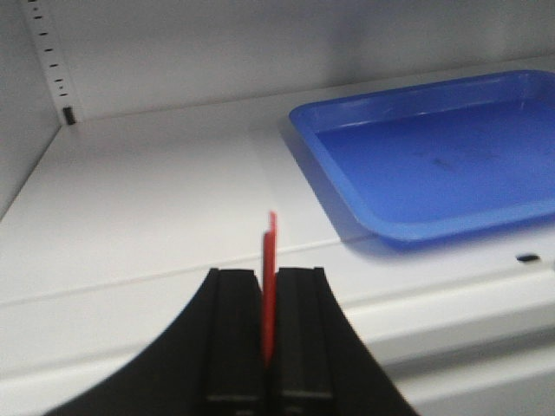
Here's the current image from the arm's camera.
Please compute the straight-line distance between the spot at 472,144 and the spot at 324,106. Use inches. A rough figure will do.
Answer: 6 in
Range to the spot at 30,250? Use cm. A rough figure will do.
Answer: 35 cm
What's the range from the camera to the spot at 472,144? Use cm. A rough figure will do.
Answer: 44 cm
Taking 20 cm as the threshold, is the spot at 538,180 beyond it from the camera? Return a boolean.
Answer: true
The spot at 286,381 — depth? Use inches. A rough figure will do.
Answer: 3 in
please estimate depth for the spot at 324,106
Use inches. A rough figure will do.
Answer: 19 in
